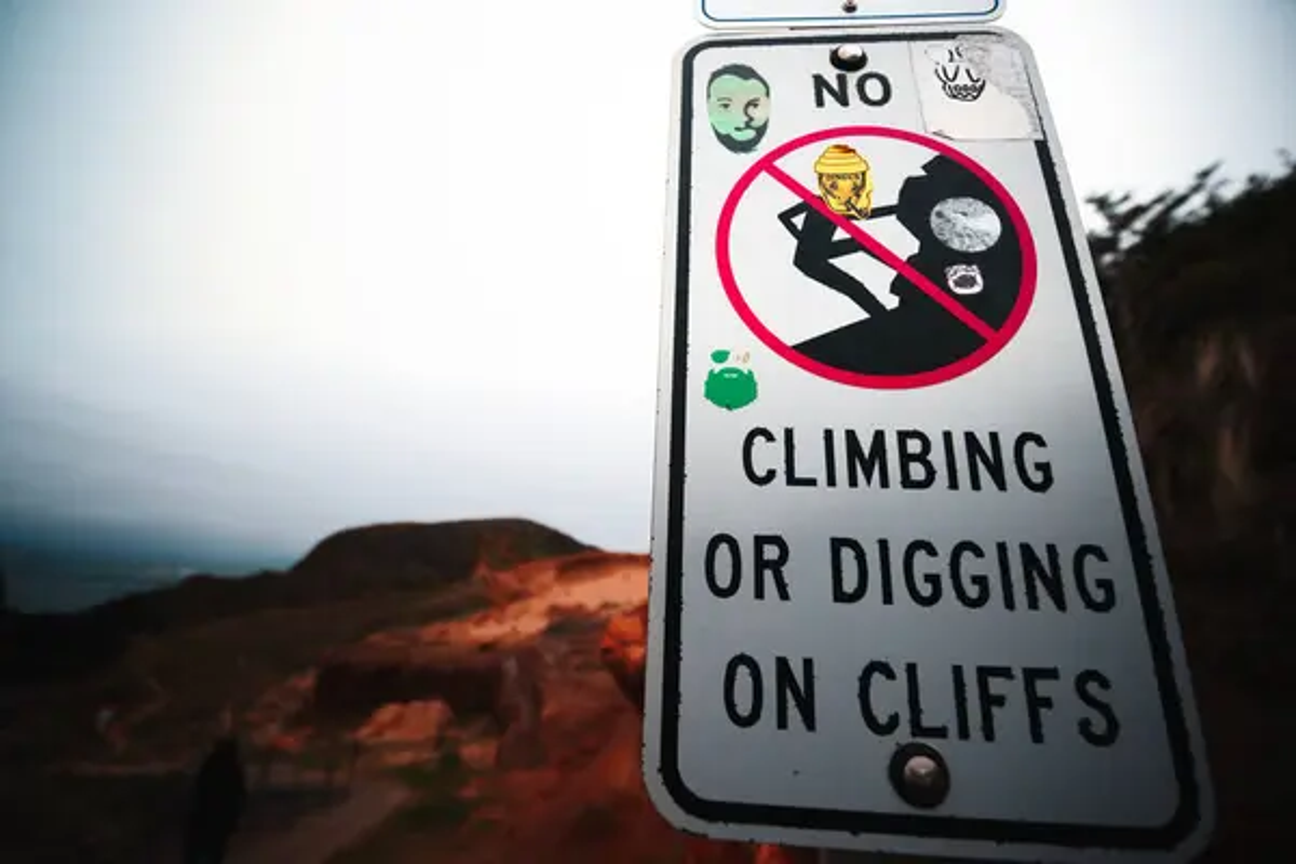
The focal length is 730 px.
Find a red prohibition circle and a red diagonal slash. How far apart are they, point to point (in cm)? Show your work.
Red prohibition circle: at (858, 376), depth ≈ 53.3 cm
Red diagonal slash: at (884, 253), depth ≈ 57.3 cm
Difference across the image ≈ 10.4 cm
Depth difference = 57.3 − 53.3 = 4.0 cm
Straight-line distance = √(difference across the image² + depth difference²) = √(10.4² + 4.0²) = 11.1 cm
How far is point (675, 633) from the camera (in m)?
0.463
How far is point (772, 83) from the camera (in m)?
0.680
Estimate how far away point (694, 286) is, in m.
0.573
